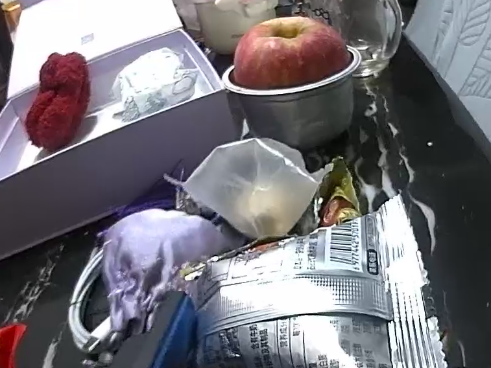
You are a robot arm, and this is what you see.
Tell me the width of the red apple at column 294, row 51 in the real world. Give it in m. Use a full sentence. From the image, the width of the red apple at column 294, row 51 is estimated at 0.07 m.
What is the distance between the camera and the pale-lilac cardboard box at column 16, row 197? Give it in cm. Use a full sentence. From the viewpoint of this photo, the pale-lilac cardboard box at column 16, row 197 is 23 cm away.
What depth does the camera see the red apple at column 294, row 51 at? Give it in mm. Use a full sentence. The camera sees the red apple at column 294, row 51 at a depth of 231 mm.
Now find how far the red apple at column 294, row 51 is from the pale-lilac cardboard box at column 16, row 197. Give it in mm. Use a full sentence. The vector from the pale-lilac cardboard box at column 16, row 197 to the red apple at column 294, row 51 has a length of 207 mm.
